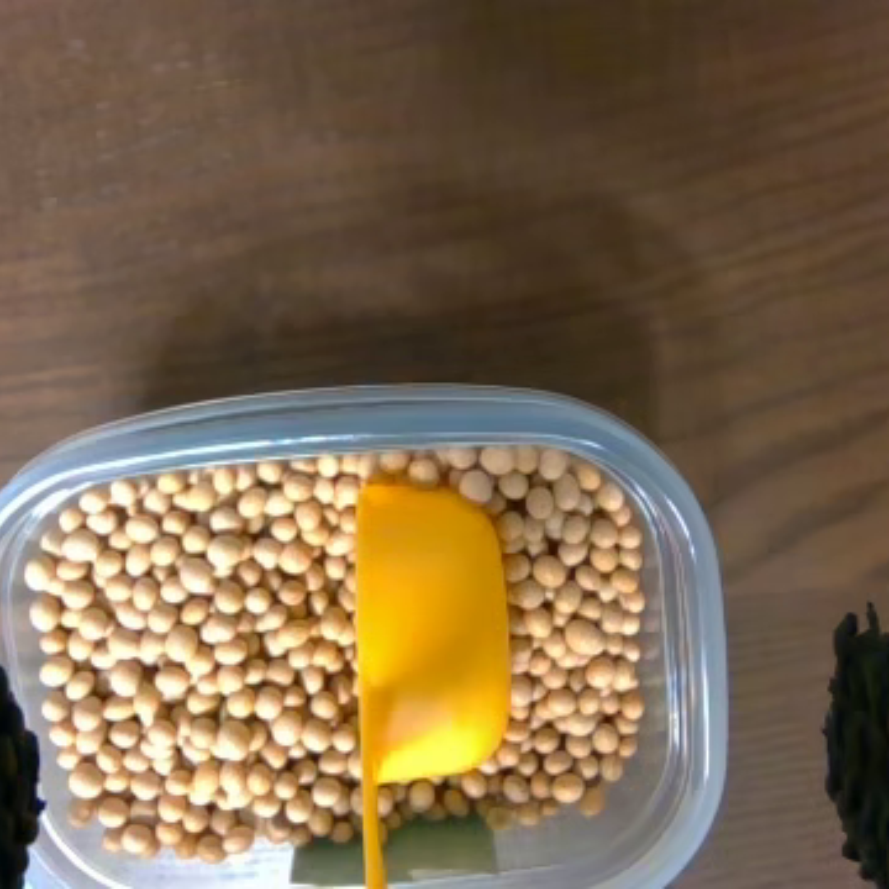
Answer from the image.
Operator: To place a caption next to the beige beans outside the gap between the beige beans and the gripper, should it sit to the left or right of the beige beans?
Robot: left
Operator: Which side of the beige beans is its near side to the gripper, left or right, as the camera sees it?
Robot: right
